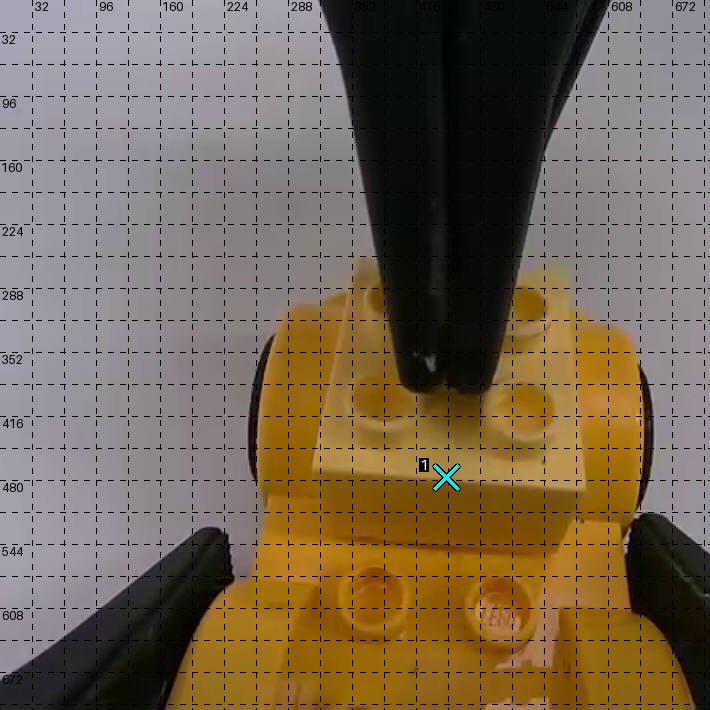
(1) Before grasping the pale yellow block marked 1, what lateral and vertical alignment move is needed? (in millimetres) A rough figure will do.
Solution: 3 mm right, 23 mm up
